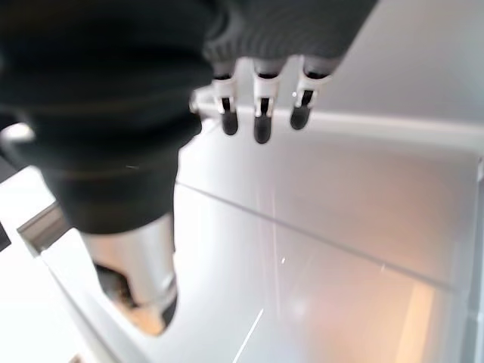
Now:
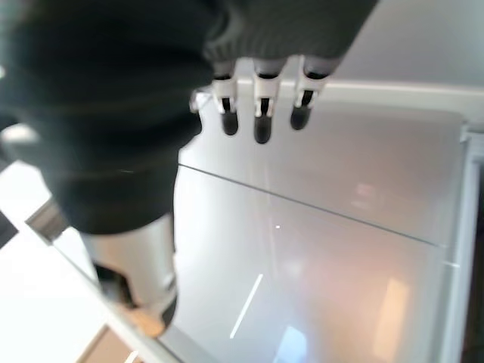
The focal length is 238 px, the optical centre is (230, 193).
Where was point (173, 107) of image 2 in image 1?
on the gripper
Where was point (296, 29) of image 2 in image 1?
on the gripper
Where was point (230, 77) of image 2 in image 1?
on the gripper
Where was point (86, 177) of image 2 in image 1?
on the gripper
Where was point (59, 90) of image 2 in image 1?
on the gripper
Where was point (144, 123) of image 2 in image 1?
on the gripper
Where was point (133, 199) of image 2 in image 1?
on the gripper
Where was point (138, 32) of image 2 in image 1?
on the gripper
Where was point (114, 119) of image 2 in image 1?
on the gripper
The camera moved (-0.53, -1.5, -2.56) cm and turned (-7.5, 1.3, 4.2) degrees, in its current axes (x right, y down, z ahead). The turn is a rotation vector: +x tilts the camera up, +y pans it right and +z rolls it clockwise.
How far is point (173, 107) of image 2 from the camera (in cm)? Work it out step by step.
Match in image 1: it moves with the camera, so can't triangulate
Estimated depth ~ 6.1 cm
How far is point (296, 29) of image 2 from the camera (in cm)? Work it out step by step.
Match in image 1: it moves with the camera, so can't triangulate
Estimated depth ~ 6.8 cm
